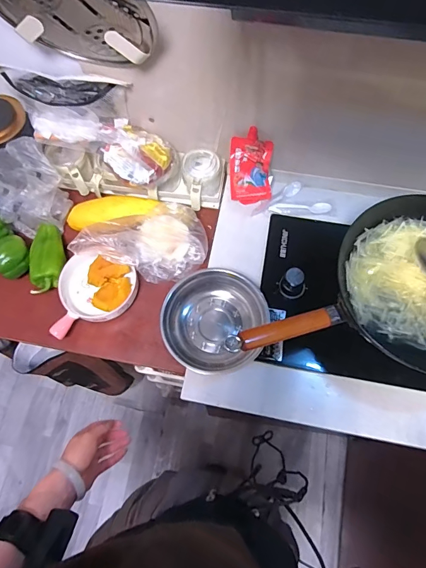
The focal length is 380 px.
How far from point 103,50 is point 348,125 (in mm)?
549

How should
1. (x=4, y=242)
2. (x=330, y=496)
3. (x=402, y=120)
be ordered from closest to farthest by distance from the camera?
(x=4, y=242) → (x=402, y=120) → (x=330, y=496)

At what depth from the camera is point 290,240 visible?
2.676ft

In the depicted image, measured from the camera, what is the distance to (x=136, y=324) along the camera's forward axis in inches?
30.74

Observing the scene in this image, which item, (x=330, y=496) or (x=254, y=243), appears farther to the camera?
(x=330, y=496)

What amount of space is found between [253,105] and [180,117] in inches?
6.09

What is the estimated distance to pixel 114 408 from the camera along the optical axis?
4.513 ft

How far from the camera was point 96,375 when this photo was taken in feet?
3.366

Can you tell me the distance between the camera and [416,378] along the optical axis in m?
0.714

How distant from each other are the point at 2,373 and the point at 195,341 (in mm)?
1005

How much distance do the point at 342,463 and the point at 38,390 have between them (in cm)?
108.4

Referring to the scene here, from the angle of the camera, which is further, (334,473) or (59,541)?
(334,473)

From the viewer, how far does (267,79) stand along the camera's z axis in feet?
2.108

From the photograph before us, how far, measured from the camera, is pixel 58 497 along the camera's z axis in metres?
0.509

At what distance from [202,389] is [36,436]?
0.918 m

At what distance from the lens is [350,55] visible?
0.785 m

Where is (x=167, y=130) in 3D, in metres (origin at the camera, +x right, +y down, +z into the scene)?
(-0.095, -0.322, 0.790)

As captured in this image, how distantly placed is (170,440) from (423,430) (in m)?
0.891

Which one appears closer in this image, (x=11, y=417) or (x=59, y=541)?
(x=59, y=541)

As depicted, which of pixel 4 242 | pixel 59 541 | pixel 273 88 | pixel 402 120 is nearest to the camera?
pixel 59 541

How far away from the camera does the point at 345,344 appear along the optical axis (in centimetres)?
73.4

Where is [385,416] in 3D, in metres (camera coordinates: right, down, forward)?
(0.308, 0.236, 0.699)

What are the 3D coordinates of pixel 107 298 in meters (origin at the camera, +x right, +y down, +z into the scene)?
(-0.206, 0.029, 0.747)
